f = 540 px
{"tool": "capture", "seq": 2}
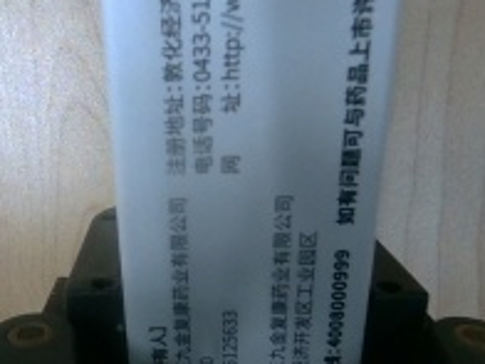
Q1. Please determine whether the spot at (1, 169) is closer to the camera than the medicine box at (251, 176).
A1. No.

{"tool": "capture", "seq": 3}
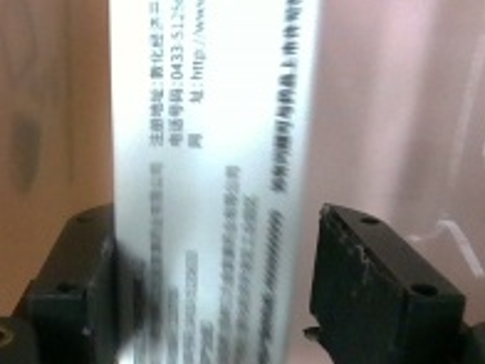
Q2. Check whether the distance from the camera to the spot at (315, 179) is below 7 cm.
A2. No.

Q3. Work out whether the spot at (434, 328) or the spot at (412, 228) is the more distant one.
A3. The spot at (412, 228).

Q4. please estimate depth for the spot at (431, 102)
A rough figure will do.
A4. 17 cm.

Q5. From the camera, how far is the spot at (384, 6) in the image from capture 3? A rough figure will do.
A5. 16 cm.

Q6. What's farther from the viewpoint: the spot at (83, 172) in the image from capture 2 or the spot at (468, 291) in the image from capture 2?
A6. The spot at (468, 291) in the image from capture 2.

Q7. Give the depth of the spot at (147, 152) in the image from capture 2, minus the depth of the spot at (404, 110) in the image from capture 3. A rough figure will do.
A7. -11 cm.

